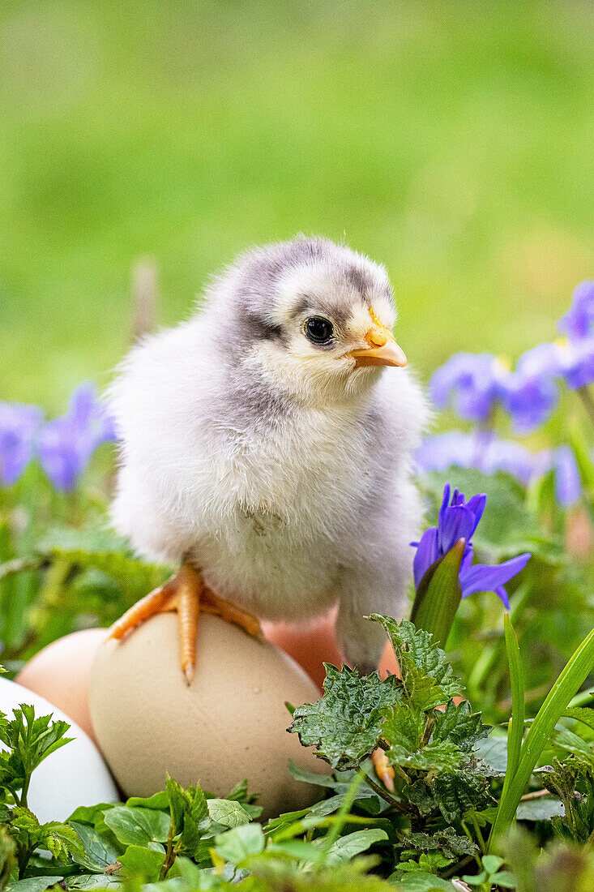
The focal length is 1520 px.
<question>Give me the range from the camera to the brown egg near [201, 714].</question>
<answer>Roughly 30.1 cm</answer>
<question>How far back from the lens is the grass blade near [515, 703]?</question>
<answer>Roughly 27.3 cm</answer>
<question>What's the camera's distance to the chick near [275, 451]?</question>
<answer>Roughly 29.2 cm</answer>
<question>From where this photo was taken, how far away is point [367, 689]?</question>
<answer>Roughly 27.2 cm</answer>
